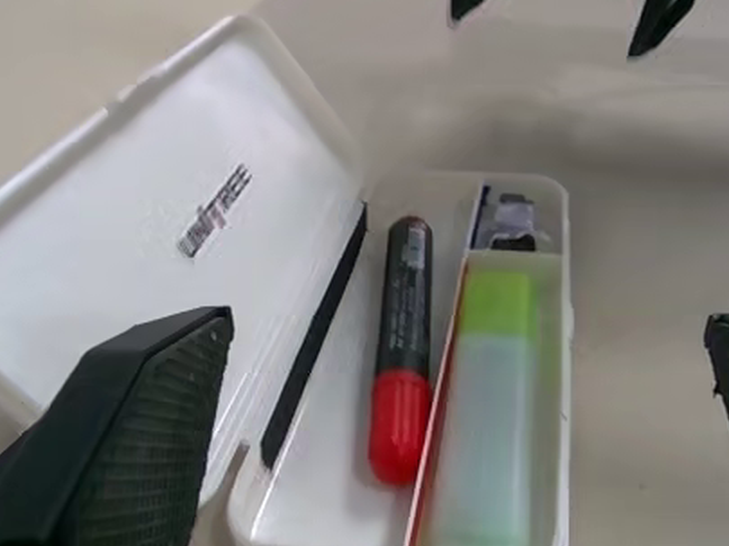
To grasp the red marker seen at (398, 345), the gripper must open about 1.7 centimeters.
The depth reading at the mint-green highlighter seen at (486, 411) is 21.0 centimeters.
